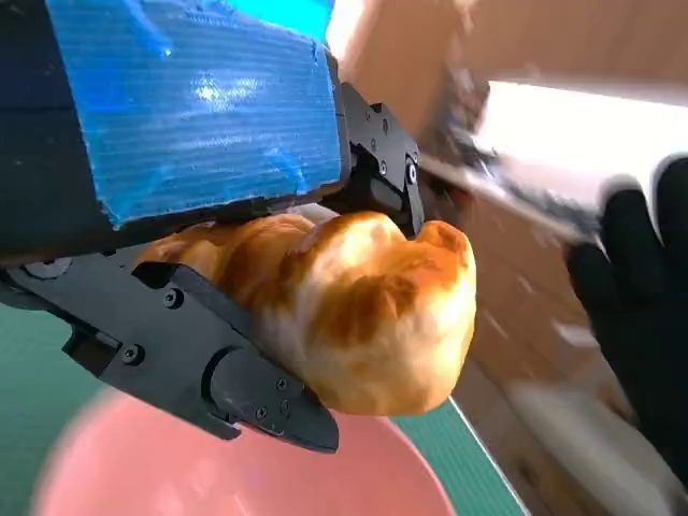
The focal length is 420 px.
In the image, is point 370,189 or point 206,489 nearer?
point 370,189

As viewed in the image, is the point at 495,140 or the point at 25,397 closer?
the point at 25,397

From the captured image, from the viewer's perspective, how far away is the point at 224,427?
0.098 m

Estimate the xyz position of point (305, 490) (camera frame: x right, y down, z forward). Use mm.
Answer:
(-25, 155, 282)

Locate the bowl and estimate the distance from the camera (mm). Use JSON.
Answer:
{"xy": [214, 472], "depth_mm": 271}

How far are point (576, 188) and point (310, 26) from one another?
1.546 meters

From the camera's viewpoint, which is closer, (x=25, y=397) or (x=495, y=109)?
(x=25, y=397)

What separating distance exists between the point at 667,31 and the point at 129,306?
7.472 ft

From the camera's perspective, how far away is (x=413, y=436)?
1.406 feet

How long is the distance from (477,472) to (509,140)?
98.64 inches

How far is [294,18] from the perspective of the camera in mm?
1099

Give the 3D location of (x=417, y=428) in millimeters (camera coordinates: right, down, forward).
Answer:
(79, 177, 444)

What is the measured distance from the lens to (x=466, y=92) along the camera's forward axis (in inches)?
116.56

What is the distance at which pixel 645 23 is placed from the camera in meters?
1.754

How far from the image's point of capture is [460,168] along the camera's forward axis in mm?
2926

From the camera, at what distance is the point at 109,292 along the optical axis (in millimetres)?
71

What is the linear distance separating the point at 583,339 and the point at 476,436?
3.662 feet

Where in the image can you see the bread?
(366, 312)

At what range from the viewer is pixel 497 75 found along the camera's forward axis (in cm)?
257.9
